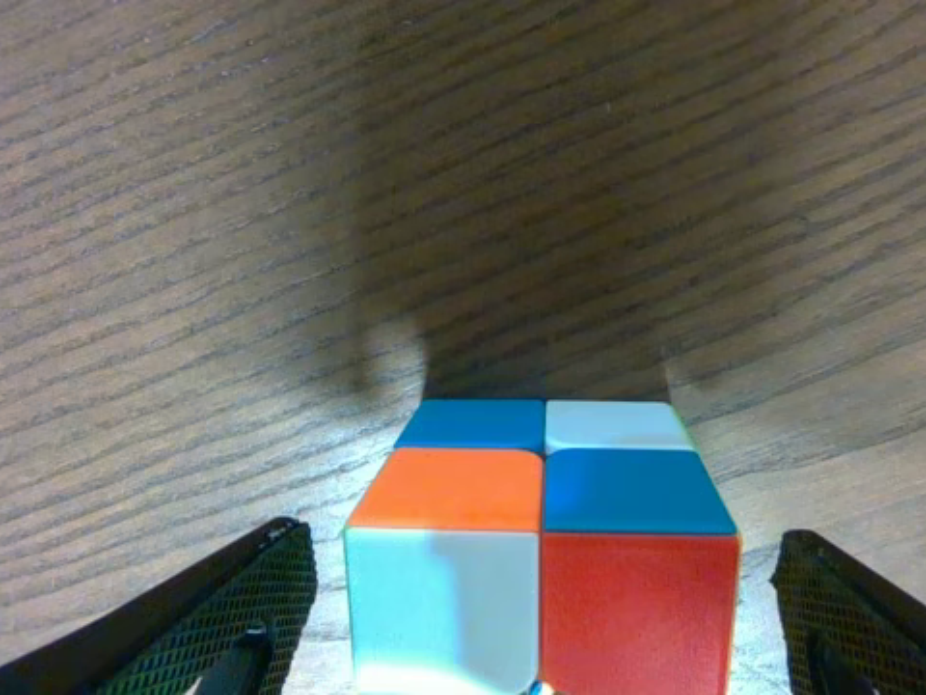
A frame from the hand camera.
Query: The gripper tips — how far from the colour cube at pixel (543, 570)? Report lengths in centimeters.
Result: 2 centimeters
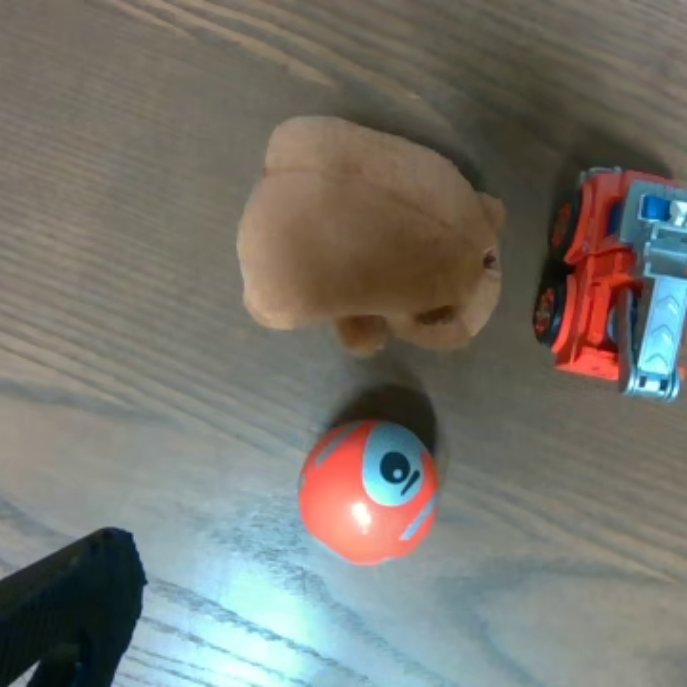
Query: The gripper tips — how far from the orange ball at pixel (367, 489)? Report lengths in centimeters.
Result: 14 centimeters
